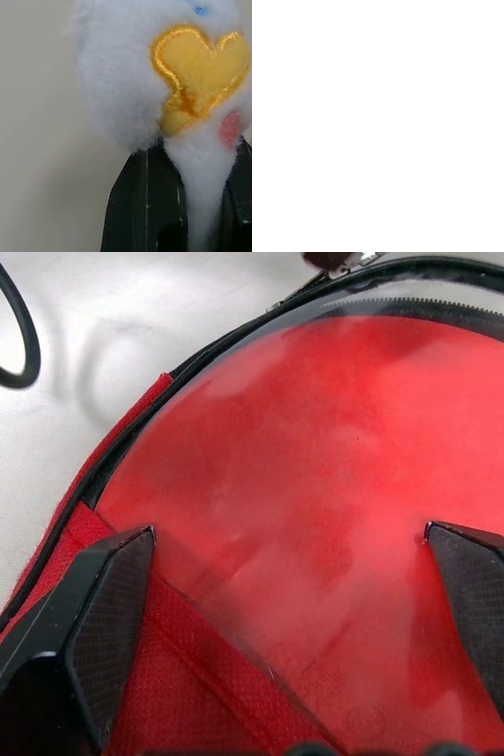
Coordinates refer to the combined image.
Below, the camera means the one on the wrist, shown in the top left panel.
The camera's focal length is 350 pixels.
quick q: the spot at pixel [136, 103] under 1 inch from the cam? Reply YES or NO.
NO.
quick q: the spot at pixel [189, 142] under 5 inches from the cam? Reply YES or NO.
YES.
quick q: the spot at pixel [185, 154] under 1 inch from the cam? Reply YES or NO.
NO.
quick q: the charm near [178, 90] under 1 inch from the cam? Reply YES or NO.
NO.
